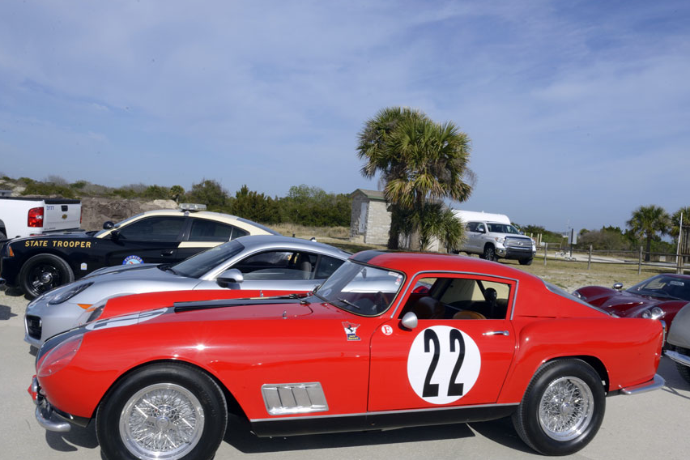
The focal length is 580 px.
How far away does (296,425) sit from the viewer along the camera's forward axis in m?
3.81

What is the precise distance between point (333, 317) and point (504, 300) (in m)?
1.62

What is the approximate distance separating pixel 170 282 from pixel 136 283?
1.17 ft

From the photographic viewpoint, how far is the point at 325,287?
196 inches

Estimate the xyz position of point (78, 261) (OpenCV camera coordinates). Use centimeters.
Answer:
(-419, 50, 916)

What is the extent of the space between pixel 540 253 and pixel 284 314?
29.9 metres

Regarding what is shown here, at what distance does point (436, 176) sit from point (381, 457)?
16.0 m

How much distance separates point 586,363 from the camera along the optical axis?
4.49 metres

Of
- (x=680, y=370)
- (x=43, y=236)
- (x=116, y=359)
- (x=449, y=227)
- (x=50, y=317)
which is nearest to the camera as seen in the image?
(x=116, y=359)

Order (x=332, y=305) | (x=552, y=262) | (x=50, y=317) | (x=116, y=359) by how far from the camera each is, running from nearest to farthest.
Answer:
(x=116, y=359)
(x=332, y=305)
(x=50, y=317)
(x=552, y=262)

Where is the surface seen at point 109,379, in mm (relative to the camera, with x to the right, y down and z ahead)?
(-1431, 910, 3532)

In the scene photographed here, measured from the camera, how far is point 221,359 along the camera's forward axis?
12.1 feet

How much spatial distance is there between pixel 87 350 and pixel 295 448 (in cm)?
164

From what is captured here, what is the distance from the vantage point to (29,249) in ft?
30.0

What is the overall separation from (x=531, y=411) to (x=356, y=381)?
1414 mm

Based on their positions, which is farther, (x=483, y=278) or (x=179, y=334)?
(x=483, y=278)

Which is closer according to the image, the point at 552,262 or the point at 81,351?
the point at 81,351

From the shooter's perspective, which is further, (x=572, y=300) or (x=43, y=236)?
(x=43, y=236)

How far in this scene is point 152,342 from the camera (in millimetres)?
3629

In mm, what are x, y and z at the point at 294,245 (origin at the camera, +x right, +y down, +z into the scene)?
(-589, 185, 6747)

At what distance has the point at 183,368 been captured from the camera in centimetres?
362

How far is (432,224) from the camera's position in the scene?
63.5ft

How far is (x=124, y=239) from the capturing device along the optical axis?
932 cm
